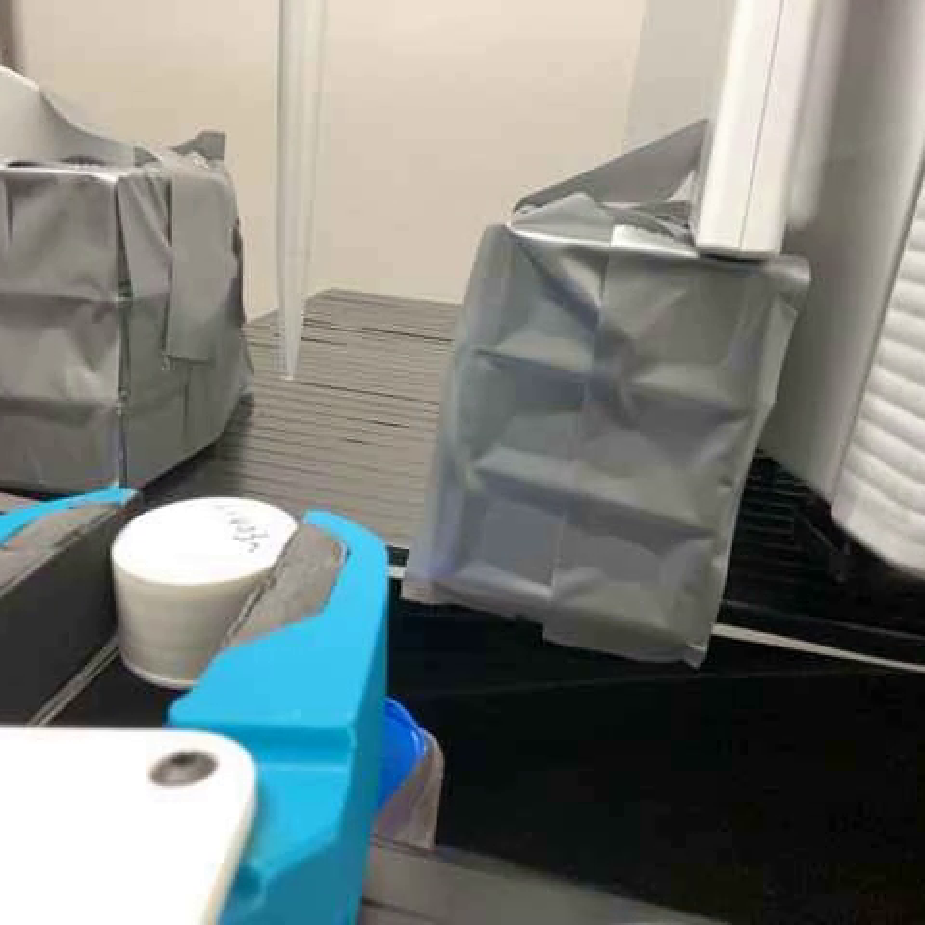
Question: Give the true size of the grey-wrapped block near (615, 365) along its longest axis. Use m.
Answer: about 0.16 m

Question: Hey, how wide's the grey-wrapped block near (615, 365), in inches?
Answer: about 3 in

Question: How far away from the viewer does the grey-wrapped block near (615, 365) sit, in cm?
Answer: about 23 cm

